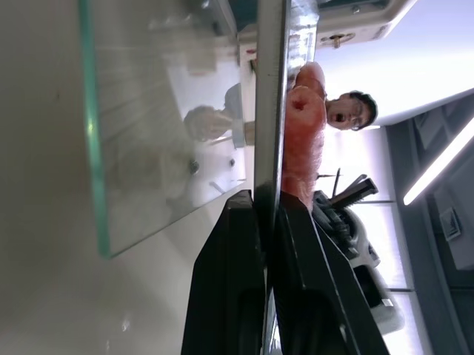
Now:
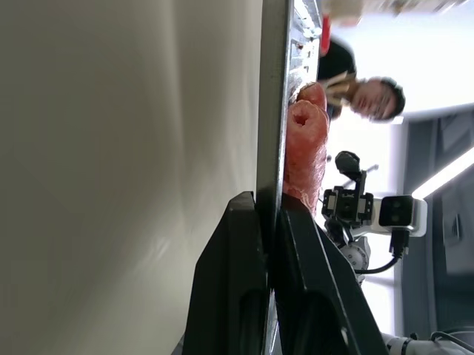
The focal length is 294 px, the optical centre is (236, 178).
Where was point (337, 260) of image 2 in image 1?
on the gripper
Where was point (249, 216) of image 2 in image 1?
on the gripper
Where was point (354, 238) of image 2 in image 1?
hidden
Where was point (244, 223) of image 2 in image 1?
on the gripper
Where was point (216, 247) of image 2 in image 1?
on the gripper
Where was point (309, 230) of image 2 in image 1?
on the gripper
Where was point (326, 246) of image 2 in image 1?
on the gripper
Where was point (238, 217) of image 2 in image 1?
on the gripper
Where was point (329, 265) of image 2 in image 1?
on the gripper
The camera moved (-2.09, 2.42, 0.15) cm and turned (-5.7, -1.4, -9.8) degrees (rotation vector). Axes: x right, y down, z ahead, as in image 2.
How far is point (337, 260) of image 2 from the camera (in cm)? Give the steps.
In image 1: it moves with the camera, so can't triangulate
Estimated depth ≈ 6.6 cm
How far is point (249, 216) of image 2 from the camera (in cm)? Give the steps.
In image 1: it moves with the camera, so can't triangulate
Estimated depth ≈ 7.3 cm
